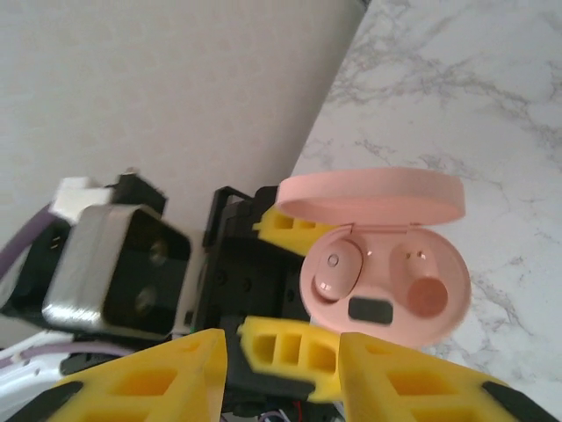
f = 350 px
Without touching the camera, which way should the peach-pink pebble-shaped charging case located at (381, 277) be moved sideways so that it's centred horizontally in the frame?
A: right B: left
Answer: B
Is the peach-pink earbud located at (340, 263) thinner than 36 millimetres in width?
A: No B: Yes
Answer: B
